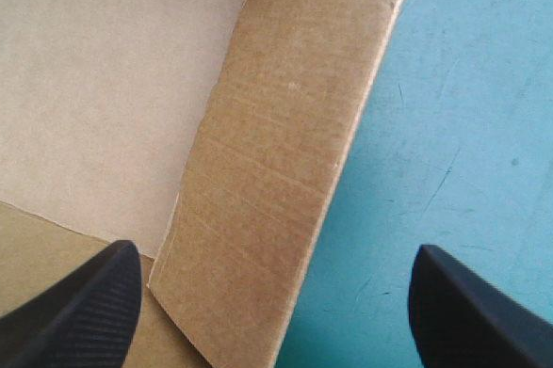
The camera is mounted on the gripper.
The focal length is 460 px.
how far do I still have to push forward to be even with the box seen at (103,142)
[centimeters] No need to be exact. Digits only. Answer: 18
In which direction and by how much should the end effector translate sideways to align with the box (centimeters)? No need to be exact. Answer: left: 11
